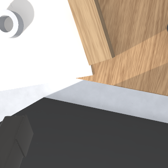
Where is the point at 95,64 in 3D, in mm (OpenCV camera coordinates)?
(24, -39, 388)

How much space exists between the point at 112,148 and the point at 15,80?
0.42 meters

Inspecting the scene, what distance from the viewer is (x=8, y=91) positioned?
1.17m

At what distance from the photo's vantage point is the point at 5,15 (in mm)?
397

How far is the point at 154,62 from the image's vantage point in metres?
0.36

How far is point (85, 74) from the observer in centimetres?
39.5

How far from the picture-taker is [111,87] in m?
1.02

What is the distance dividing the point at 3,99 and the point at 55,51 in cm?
89.7

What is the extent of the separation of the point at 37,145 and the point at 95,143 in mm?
196

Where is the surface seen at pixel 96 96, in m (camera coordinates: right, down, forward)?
(0.069, 0.068, 1.051)

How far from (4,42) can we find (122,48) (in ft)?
0.79

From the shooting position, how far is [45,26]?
1.298 ft

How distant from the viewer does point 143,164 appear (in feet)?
2.01

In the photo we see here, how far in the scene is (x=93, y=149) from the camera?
66.1 cm

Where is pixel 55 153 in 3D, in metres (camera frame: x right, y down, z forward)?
(-0.086, 0.212, 0.614)

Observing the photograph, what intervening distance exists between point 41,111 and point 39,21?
0.59m

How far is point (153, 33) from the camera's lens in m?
0.35
